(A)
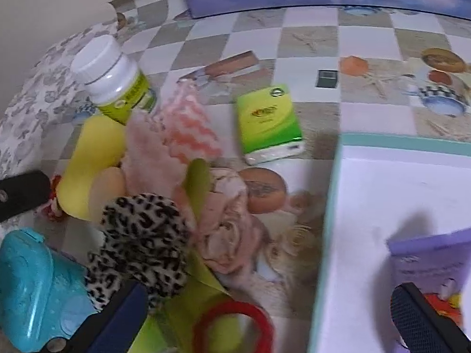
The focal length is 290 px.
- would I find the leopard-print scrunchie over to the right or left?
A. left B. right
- A.
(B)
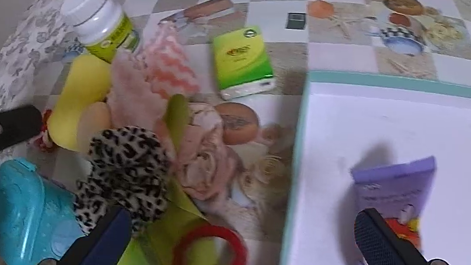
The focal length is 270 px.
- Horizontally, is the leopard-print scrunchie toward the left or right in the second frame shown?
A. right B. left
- B.
